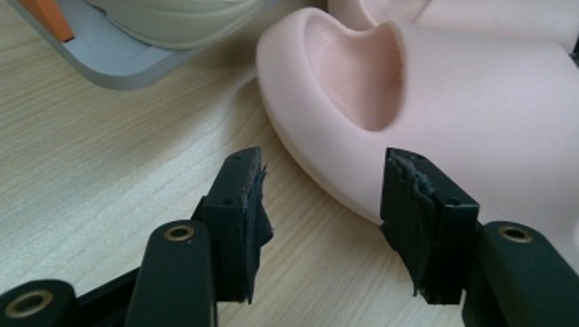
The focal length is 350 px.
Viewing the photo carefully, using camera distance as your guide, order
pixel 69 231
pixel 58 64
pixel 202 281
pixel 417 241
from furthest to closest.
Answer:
pixel 58 64 → pixel 69 231 → pixel 417 241 → pixel 202 281

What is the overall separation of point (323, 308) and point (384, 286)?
0.123 feet

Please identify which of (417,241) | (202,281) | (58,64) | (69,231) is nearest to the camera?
(202,281)

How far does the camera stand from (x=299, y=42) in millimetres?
158

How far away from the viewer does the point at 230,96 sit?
0.629 ft

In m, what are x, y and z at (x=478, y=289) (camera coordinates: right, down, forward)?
(0.039, 0.026, 0.070)

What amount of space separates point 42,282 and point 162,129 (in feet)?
0.393

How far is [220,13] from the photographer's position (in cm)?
16.0

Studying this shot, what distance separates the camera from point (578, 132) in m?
0.145

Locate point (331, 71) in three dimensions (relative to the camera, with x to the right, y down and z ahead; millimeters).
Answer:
(22, -48, 182)

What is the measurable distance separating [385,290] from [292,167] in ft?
0.269

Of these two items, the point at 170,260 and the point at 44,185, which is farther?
the point at 44,185

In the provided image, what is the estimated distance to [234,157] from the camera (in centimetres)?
10.0

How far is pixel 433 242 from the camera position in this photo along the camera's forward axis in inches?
2.89

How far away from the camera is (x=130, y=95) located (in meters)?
0.173

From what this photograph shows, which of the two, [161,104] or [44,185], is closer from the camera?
[44,185]

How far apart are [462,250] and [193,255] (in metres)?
0.056

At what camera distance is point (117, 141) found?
0.534ft

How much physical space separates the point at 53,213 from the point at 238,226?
4.36 inches

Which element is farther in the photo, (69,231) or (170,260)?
(69,231)

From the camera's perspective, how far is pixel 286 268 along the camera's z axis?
16.8 centimetres

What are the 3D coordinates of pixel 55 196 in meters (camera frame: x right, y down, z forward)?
(-0.099, 0.014, 0.146)
